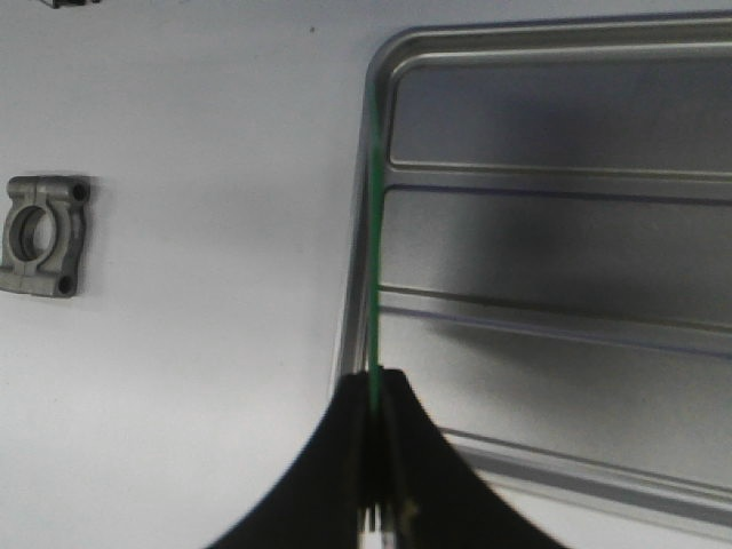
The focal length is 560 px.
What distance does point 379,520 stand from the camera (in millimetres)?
108

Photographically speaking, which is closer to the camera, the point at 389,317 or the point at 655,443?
the point at 655,443

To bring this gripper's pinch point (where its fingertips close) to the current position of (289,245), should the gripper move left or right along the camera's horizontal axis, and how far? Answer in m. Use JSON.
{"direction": "left", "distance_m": 0.031}

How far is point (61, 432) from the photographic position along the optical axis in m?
0.249

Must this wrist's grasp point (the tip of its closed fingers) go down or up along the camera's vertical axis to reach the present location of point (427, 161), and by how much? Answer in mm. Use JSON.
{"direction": "up", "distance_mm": 68}

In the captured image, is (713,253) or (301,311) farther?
(301,311)

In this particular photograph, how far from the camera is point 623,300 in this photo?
6.92 inches

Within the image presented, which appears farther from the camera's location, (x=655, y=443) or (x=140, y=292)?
(x=140, y=292)

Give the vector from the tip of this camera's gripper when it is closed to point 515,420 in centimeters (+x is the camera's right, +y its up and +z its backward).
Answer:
(4.6, -1.9, -6.7)

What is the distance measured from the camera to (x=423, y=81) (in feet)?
0.674

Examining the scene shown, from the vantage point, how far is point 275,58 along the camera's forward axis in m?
0.231

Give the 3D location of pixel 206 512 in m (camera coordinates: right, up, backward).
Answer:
(-0.061, -0.098, -0.221)

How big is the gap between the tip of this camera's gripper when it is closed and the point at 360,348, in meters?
0.087

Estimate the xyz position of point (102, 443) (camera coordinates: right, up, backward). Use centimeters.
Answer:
(-11.0, -7.7, -24.1)

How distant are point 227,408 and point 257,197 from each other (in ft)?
0.278

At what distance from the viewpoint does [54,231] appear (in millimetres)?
247

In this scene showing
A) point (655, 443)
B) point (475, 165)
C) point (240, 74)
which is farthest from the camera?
point (240, 74)

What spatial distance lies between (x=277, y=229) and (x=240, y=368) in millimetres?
57

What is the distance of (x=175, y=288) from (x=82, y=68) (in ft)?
0.389

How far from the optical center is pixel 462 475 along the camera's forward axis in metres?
0.077

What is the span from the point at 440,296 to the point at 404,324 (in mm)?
16

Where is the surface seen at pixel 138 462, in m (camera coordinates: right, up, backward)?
(-0.092, -0.083, -0.234)

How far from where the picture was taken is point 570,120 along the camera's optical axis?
0.186 meters

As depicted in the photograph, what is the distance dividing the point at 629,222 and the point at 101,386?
21.7 cm

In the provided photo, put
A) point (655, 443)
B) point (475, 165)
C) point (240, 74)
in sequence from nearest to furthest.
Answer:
1. point (655, 443)
2. point (475, 165)
3. point (240, 74)

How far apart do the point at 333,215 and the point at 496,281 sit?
2.63 inches

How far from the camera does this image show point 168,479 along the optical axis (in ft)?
0.748
